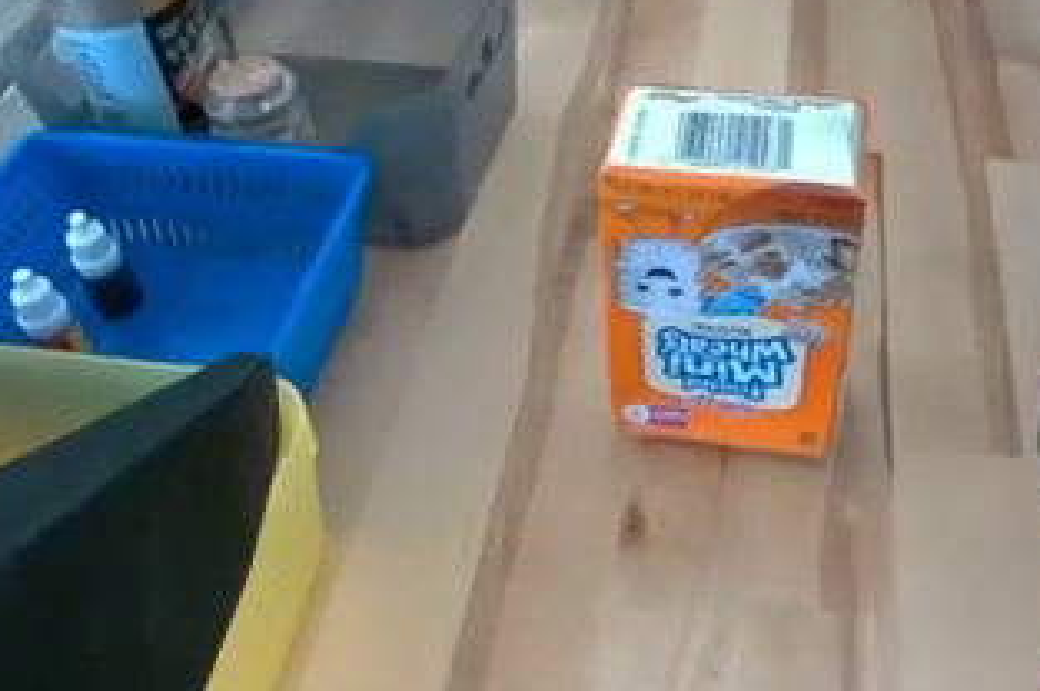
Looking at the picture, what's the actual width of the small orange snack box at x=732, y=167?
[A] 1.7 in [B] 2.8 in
[B] 2.8 in
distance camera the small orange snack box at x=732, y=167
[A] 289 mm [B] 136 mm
[A] 289 mm
